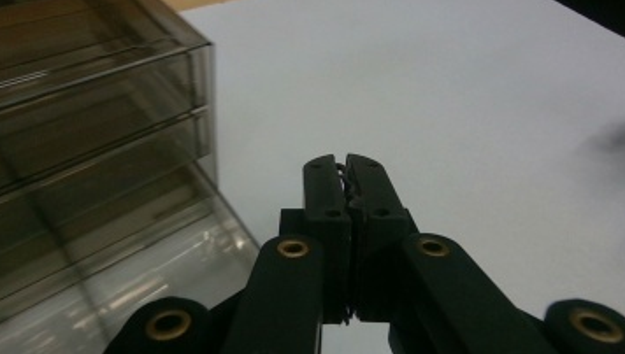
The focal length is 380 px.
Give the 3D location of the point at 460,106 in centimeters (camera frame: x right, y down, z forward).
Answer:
(12.5, -6.0, 32.3)

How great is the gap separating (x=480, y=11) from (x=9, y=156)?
47.3 cm

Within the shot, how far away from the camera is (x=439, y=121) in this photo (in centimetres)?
30.5

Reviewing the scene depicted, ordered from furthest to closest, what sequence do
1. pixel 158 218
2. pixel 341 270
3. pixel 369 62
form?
pixel 369 62, pixel 158 218, pixel 341 270

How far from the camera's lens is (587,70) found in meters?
0.396

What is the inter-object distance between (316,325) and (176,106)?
0.432ft

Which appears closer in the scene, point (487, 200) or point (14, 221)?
point (14, 221)

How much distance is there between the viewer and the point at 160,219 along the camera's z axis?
21.0 centimetres

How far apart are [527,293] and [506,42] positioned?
11.48 inches

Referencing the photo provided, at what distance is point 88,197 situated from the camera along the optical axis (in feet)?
0.523

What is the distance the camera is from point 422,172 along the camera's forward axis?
267 mm

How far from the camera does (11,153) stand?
0.411 ft

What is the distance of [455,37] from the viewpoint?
1.295 feet

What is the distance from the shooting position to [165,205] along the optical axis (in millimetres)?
216

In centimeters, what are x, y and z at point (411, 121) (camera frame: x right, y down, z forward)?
(7.8, -4.3, 30.0)

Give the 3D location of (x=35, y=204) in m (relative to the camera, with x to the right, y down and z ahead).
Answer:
(-0.107, 0.011, 0.143)

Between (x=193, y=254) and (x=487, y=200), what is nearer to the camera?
(x=193, y=254)

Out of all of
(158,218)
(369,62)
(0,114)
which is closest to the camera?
(0,114)

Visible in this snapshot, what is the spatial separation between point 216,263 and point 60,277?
7.5 cm

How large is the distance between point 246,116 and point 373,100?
104 millimetres

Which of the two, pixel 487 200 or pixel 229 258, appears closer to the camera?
pixel 229 258

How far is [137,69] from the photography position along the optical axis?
138mm

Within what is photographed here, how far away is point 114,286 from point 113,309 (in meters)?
0.011
